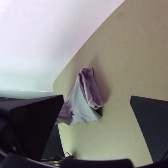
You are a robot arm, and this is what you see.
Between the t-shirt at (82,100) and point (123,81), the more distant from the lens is the t-shirt at (82,100).
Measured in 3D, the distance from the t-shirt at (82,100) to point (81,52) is 23.7 cm.
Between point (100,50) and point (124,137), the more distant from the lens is point (100,50).
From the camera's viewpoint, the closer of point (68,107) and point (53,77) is point (68,107).
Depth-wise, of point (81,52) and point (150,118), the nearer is point (150,118).
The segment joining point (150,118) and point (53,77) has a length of 91.7 cm.
